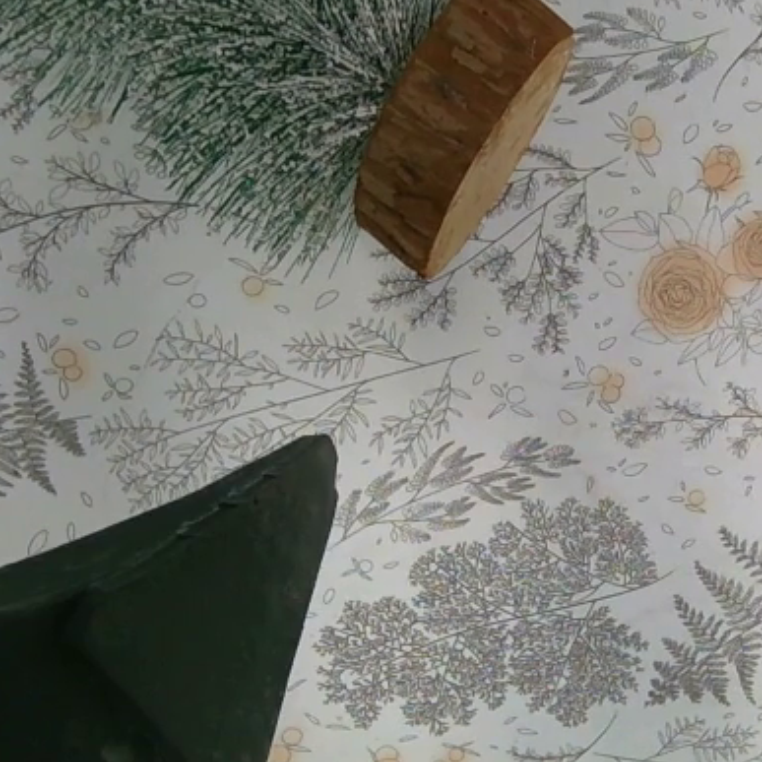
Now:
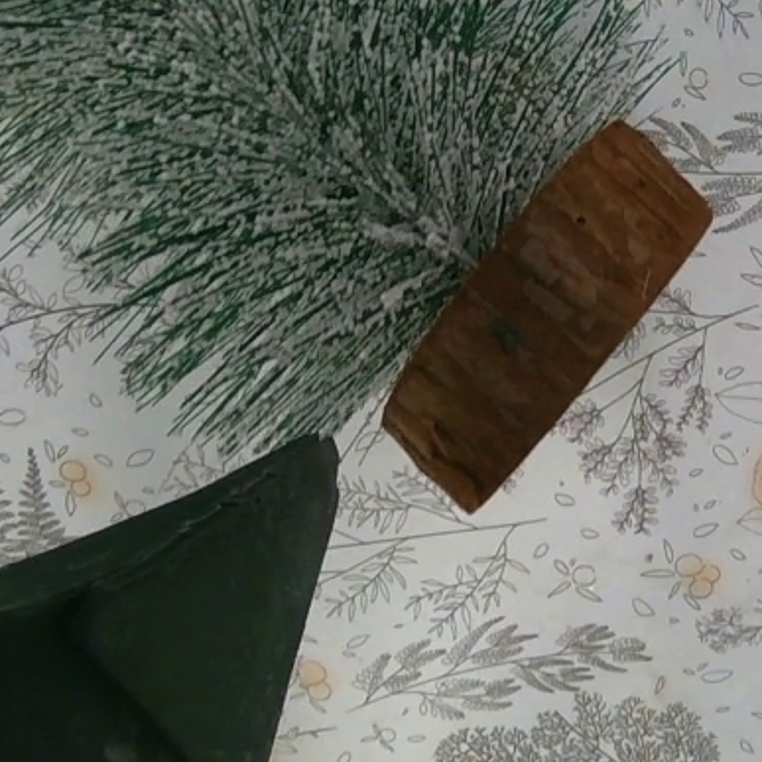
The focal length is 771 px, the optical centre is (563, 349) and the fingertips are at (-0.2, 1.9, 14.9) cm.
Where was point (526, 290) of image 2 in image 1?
[454, 55]
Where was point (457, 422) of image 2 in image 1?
[417, 156]
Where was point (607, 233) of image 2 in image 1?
[503, 21]
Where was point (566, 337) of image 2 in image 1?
[484, 84]
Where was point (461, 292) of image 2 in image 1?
[408, 65]
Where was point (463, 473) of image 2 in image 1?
[423, 199]
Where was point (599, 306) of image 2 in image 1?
[504, 63]
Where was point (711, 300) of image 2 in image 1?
[585, 156]
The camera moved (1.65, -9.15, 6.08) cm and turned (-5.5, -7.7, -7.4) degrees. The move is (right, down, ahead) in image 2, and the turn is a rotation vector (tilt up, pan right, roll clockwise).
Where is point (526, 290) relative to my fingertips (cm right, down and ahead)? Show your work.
Match in image 1: (454, 55)
Lens distortion: small
With the camera's turn undone = (454, 55) rotated by (5.5, 7.7, 7.4) degrees = (601, -36)
Shift in y = -36 − 290 = -326 px
Pixels from centre = -36 − 349 = -385 px
Depth = (focal length × move down − pixels from centre × move ahead) / shift = (771 × (-9.15) − (-385) × 6.08) / (-326) = (-7054.65 − (-2340.8)) / (-326) = -4713.85 / (-326) = 14.5 cm
Right of the camera = (x − centre x) × depth / focal length = (526 − 563) × 14.5 / 771 = -0.7 cm
Down from the camera = (y − centre y) × depth / focal length = (290 − 349) × 14.5 / 771 = -1.1 cm
Offset = (right, down, depth) − fingertips = (-0.7, -1.1, 14.5) − (-0.2, 1.9, 14.9) = (-0.5, -3.0, -0.4) cm
Is that point where the fingertips would close? no
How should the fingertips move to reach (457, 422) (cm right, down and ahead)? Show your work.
Match in image 1: (417, 156)
Lens distortion: small
With the camera's turn undone = (417, 156) rotated by (5.5, 7.7, 7.4) degrees = (550, 68)
Shift in y = 68 − 422 = -354 px
Pixels from centre = 68 − 349 = -281 px
Depth = (focal length × move down − pixels from centre × move ahead) / shift = (771 × (-9.15) − (-281) × 6.08) / (-354) = (-7054.65 − (-1708.48)) / (-354) = -5346.17 / (-354) = 15.1 cm
Right of the camera = (x − centre x) × depth / focal length = (457 − 563) × 15.1 / 771 = -2.1 cm
Down from the camera = (y − centre y) × depth / focal length = (422 − 349) × 15.1 / 771 = 1.4 cm
Offset = (right, down, depth) − fingertips = (-2.1, 1.4, 15.1) − (-0.2, 1.9, 14.9) = (-1.9, -0.5, 0.2) cm
Is that point where the fingertips would close? yes
